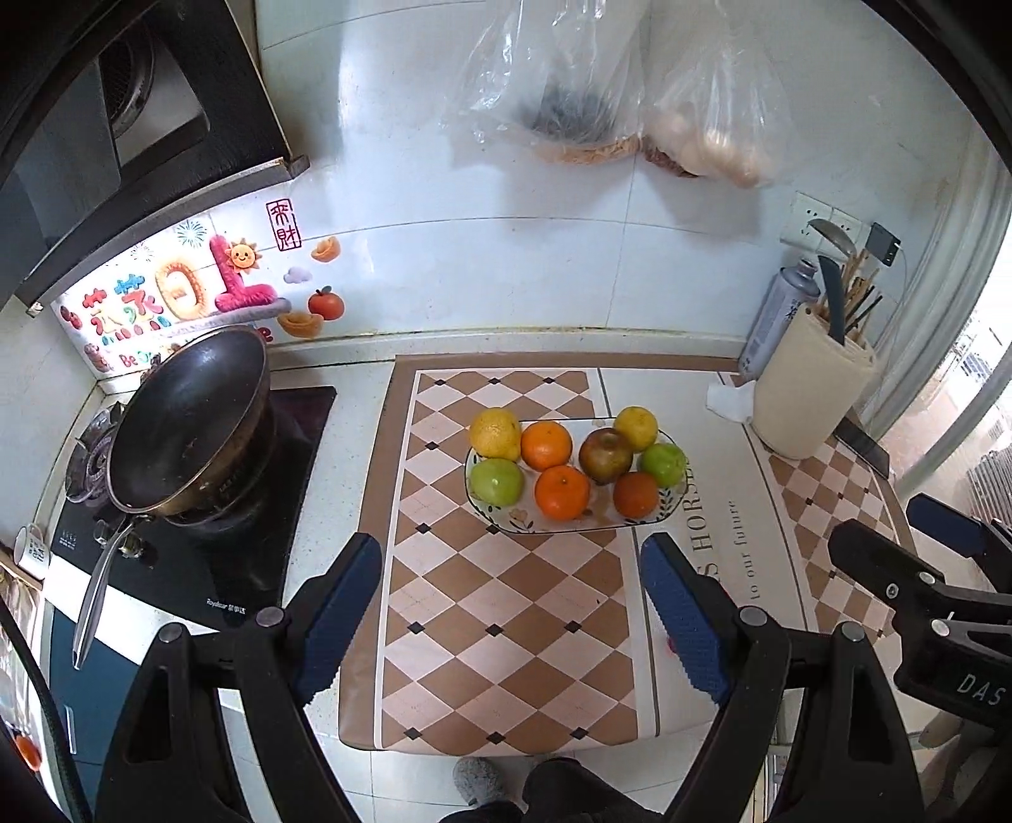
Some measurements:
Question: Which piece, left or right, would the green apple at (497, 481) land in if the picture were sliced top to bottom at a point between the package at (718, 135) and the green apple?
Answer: left

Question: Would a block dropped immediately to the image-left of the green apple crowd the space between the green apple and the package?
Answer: no

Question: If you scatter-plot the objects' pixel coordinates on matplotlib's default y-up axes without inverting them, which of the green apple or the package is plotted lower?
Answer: the package

